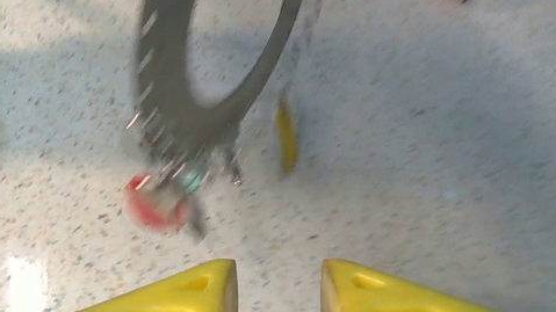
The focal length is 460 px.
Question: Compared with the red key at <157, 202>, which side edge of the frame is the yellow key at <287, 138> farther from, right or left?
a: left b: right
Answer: a

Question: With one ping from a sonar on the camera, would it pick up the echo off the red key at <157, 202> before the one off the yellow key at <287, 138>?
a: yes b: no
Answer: a

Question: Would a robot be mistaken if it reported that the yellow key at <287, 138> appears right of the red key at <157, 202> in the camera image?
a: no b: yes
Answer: a

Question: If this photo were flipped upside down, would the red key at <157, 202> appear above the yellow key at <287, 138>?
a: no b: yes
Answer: b

